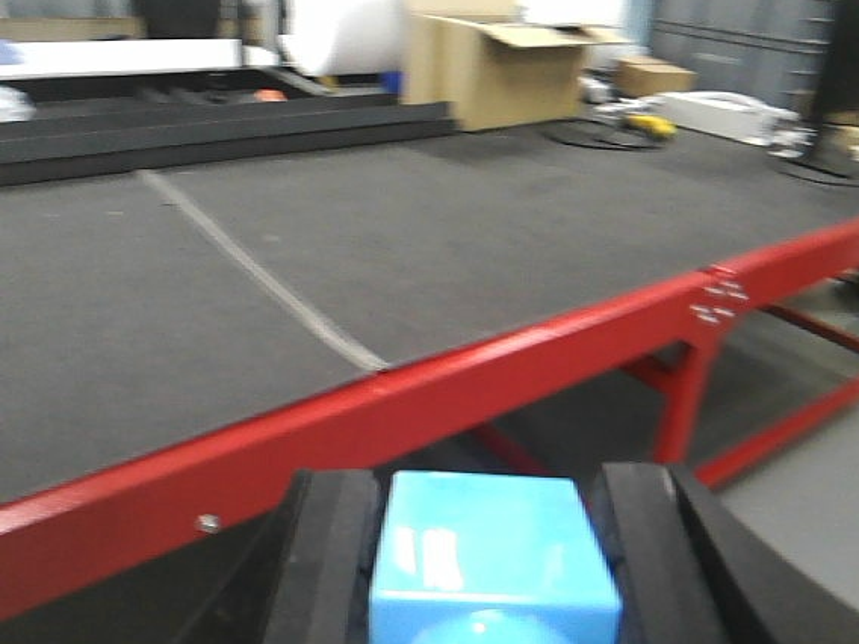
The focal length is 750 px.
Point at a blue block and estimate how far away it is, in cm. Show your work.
Pixel: (493, 564)
Edges: (369, 588), (617, 588)
Size in the image = 617 - 369 = 248 px
Actual size: about 2.9 cm
Distance from the camera = focal length * actual size / size in the image = 750 * 2.9 / 248 = 8.8 cm
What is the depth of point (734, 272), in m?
1.20
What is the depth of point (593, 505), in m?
0.11
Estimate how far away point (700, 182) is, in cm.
166.3
